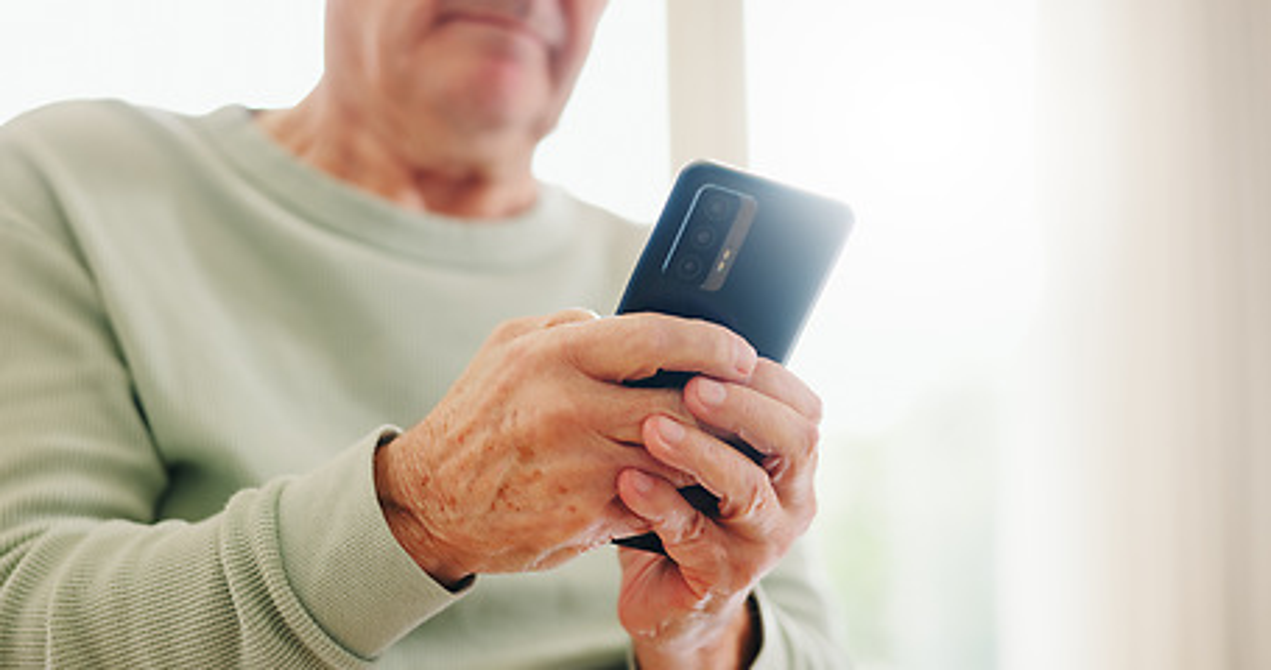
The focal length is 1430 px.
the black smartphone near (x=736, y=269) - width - 0.069 m
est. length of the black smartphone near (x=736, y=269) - 0.152 m
